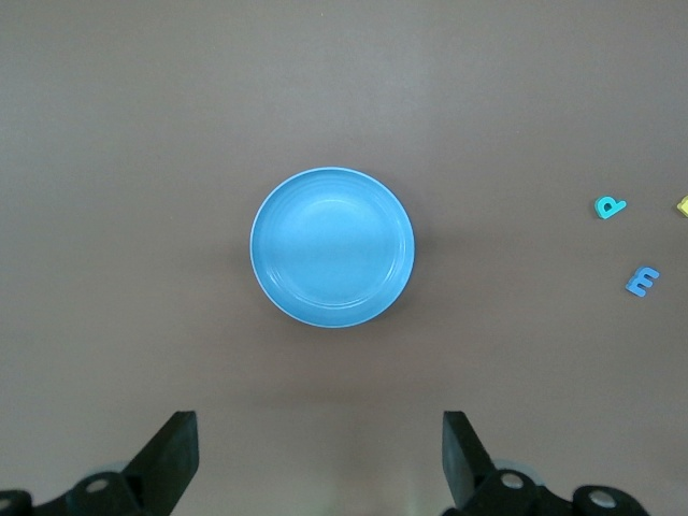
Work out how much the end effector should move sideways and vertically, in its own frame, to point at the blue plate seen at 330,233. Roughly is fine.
Go 1cm to the left and 7cm up.
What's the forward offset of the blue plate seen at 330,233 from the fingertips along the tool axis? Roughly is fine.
35cm ahead.
